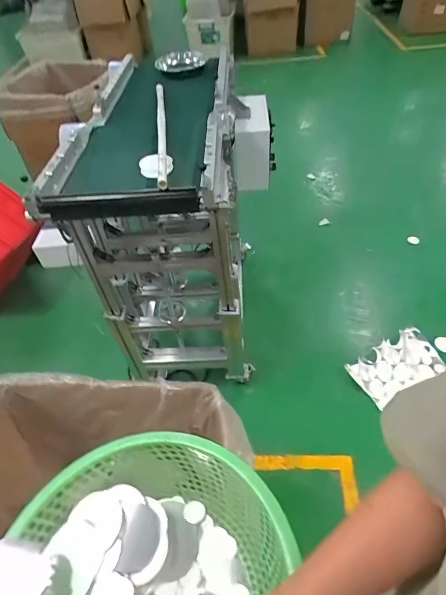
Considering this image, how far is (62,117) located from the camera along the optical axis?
2.327 metres

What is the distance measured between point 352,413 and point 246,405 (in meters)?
0.477

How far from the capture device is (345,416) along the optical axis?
5.659 feet

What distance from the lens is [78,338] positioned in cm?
136.3

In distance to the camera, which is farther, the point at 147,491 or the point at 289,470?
the point at 289,470

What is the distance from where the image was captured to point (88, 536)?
61.5 cm

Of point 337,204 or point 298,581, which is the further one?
point 337,204

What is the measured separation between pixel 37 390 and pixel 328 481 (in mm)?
976

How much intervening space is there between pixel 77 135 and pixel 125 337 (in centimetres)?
67.8

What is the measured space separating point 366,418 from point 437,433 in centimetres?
151.0

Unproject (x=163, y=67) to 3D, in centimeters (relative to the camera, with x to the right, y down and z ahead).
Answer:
(-22.9, -89.5, 150.0)

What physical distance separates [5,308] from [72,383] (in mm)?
1542

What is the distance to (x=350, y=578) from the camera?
1.077 ft

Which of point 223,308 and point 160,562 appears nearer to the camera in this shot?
point 160,562

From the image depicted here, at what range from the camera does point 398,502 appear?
344 mm

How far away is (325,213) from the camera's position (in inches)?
95.09

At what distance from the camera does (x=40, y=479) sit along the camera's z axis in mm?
951

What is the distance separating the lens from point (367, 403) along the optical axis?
170.1 centimetres

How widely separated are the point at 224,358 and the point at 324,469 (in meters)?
0.518

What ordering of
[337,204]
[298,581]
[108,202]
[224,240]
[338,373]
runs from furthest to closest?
[337,204] > [338,373] > [224,240] > [108,202] > [298,581]

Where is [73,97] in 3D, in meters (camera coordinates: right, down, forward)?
(-0.795, -1.061, 2.050)

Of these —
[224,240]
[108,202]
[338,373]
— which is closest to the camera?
[108,202]

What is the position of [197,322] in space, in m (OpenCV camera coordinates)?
(-0.088, 0.087, 1.359)
